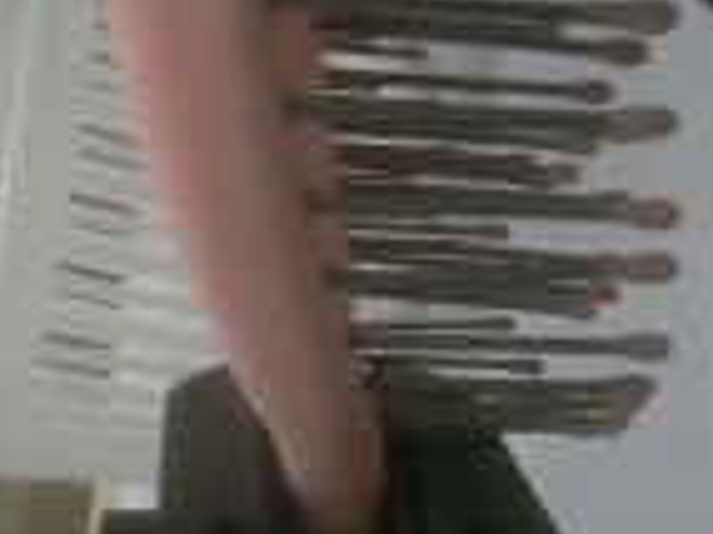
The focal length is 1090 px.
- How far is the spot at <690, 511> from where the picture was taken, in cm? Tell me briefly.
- It's 16.7 centimeters away.
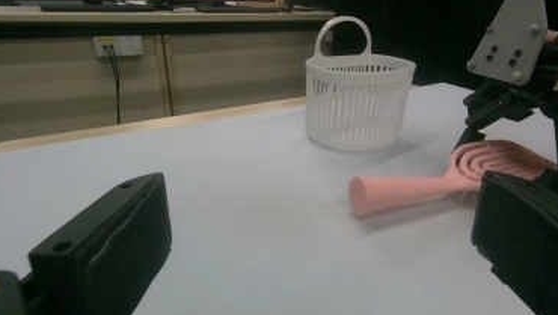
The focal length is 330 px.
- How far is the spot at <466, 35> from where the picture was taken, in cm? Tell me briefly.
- It's 105.8 centimeters away.
